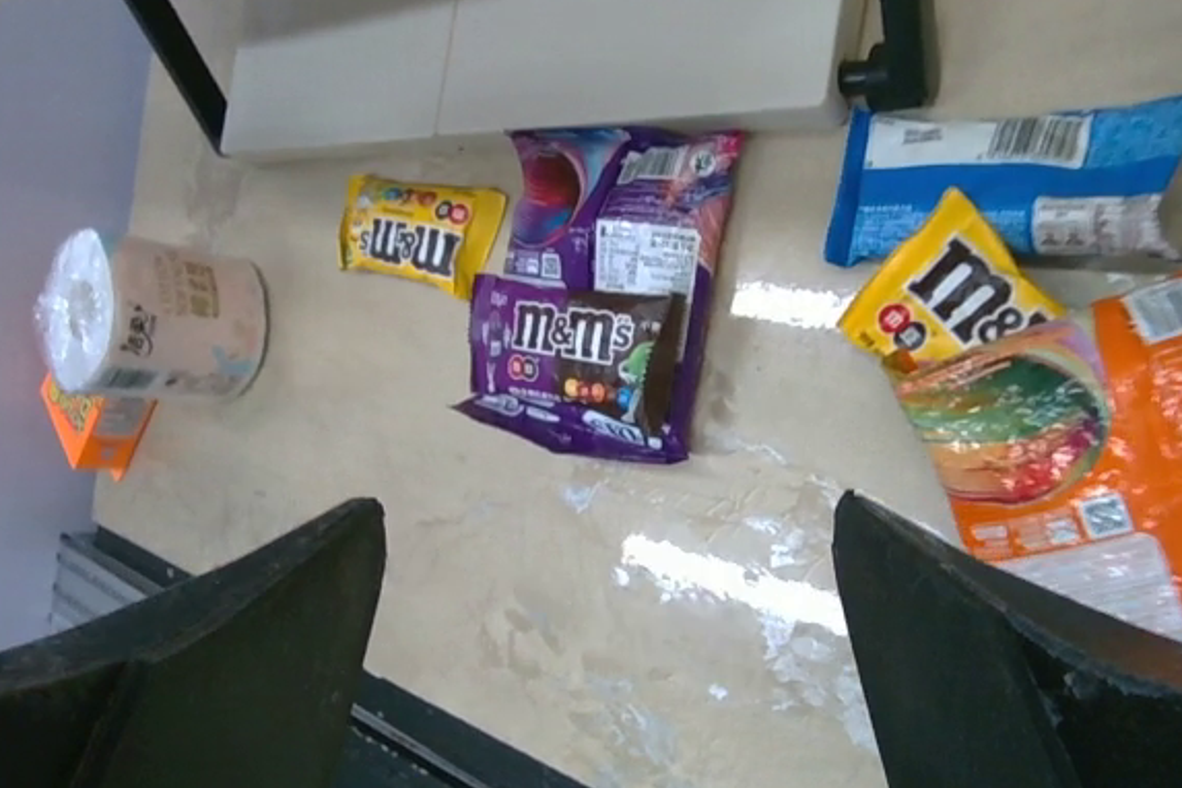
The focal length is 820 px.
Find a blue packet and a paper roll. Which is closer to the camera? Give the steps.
Blue packet: pixel (1026, 172), depth ≈ 27.8 cm
Paper roll: pixel (153, 312), depth ≈ 51.6 cm
Compare the depths: 27.8 < 51.6
Closer to the camera: blue packet
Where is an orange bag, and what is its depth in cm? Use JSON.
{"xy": [1112, 461], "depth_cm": 23.9}
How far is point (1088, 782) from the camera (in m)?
0.067
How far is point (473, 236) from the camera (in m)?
0.455
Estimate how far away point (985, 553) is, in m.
0.260
